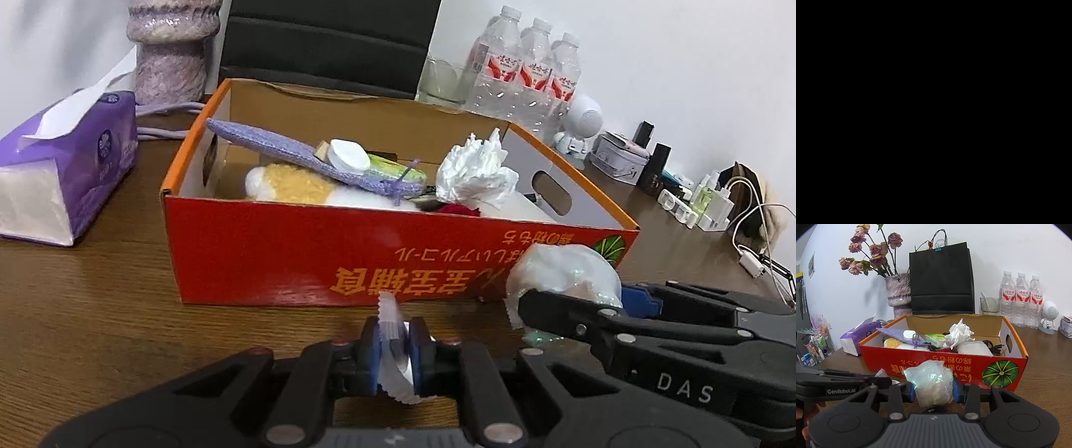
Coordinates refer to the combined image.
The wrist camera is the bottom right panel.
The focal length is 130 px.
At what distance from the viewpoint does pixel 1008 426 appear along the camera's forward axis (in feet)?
0.141

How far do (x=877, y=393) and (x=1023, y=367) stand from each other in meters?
0.193

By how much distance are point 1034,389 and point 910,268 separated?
1.880 feet

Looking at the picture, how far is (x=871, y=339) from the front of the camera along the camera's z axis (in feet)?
0.970

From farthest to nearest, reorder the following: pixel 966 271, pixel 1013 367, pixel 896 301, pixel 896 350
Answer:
pixel 896 301
pixel 966 271
pixel 896 350
pixel 1013 367

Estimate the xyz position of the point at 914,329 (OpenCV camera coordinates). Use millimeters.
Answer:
(-72, -68, 459)

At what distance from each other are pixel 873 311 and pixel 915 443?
920 mm

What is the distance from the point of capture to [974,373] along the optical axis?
0.192 meters

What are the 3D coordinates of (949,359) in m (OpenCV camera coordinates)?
(0.022, 0.016, 0.193)

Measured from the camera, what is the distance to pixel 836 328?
1154 mm

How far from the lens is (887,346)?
0.906 feet

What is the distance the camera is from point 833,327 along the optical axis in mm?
1199

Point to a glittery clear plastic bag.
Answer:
(932, 386)

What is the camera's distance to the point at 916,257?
429 mm

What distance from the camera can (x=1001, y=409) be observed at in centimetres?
5.6

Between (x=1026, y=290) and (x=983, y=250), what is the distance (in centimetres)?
24.1

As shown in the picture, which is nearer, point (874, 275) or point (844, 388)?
point (844, 388)

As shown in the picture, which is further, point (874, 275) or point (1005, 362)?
point (874, 275)
